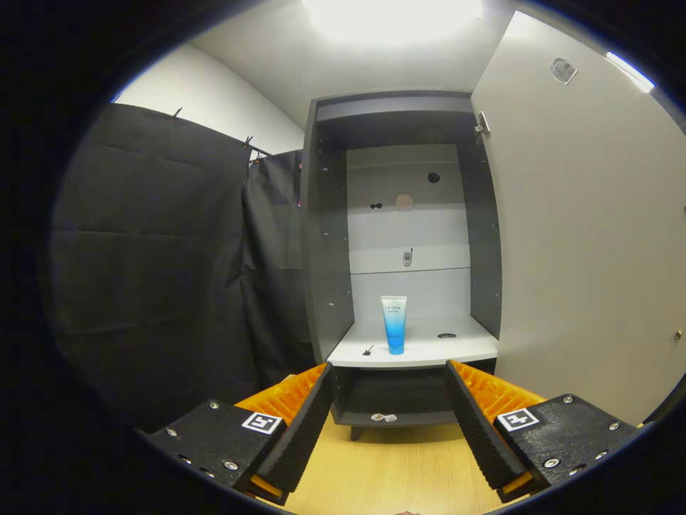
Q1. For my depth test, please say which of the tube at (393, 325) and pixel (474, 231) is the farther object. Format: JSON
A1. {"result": "pixel (474, 231)"}

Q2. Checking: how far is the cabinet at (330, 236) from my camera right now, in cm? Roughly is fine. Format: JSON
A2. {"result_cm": 52}

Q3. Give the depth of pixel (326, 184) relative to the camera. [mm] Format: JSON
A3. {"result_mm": 502}

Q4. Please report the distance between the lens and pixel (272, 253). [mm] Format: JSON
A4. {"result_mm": 1044}

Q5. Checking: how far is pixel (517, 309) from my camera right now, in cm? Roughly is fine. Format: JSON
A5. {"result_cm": 27}

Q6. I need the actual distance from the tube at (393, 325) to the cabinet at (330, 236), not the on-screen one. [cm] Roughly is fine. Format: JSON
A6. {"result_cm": 25}

